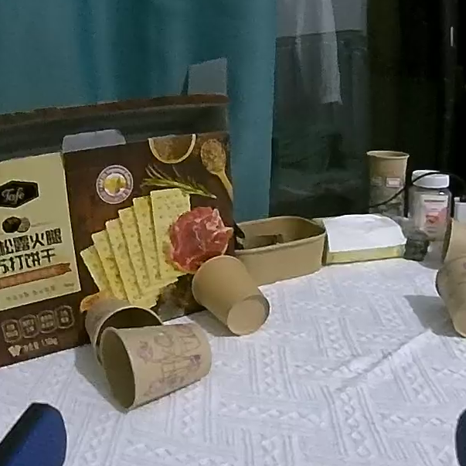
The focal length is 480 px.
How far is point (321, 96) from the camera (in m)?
1.494
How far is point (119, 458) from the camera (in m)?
0.345
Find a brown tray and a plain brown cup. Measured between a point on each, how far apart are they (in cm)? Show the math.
Brown tray: at (282, 248), depth ≈ 64.9 cm
Plain brown cup: at (232, 294), depth ≈ 52.1 cm
Gap across the image ≈ 8.4 cm
Depth gap = 64.9 - 52.1 = 12.8 cm
Straight-line distance = √(gap across the image² + depth gap²) = √(8.4² + 12.8²) = 15.3 cm
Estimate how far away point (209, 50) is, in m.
0.591
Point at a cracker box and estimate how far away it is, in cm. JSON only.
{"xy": [87, 231], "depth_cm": 47.7}
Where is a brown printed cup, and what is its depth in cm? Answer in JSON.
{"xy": [157, 366], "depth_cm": 39.0}
